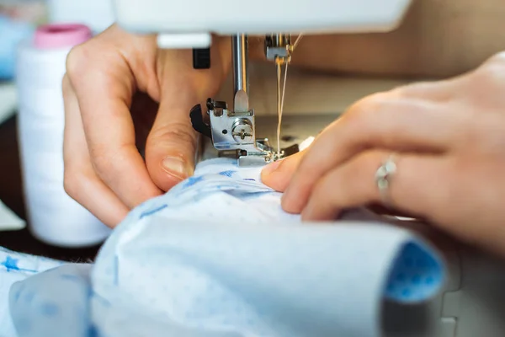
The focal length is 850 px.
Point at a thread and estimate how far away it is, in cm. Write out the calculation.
Position in the image: (50, 139)
Edge pixels: (39, 28), (58, 245)
Apparent span = √((58 - 39)² + (245 - 28)²) = 218 px
Physical span ≈ 11.0 cm
Depth = focal length · physical span / apparent span = 850 · 11.0 / 218 = 42.9 cm
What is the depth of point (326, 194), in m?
0.251
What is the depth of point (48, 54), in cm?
41.1
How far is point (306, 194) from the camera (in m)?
0.264
